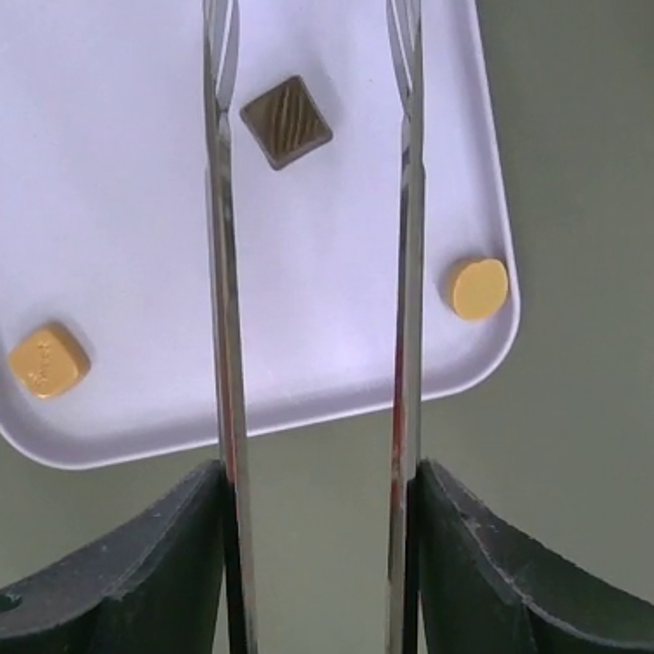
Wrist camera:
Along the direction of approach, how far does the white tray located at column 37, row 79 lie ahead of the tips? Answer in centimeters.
17.5 centimeters

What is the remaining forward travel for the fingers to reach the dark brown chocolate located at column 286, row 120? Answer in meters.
0.158 meters

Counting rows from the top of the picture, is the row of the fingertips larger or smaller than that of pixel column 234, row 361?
larger

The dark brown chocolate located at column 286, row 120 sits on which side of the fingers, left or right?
left

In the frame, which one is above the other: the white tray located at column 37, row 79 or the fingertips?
the white tray located at column 37, row 79

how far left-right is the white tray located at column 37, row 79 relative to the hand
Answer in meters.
0.111 meters left

